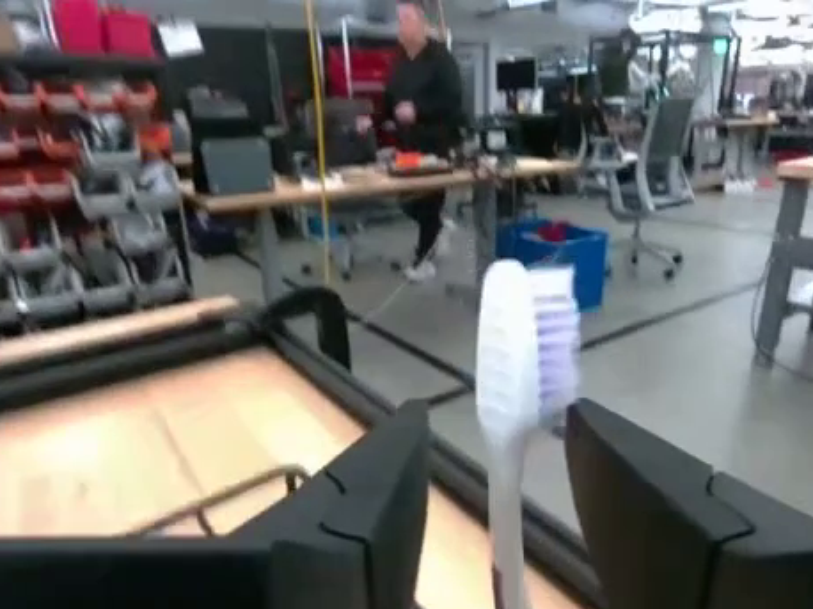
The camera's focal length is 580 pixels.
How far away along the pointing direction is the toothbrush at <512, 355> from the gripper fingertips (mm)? Around 8 millimeters.
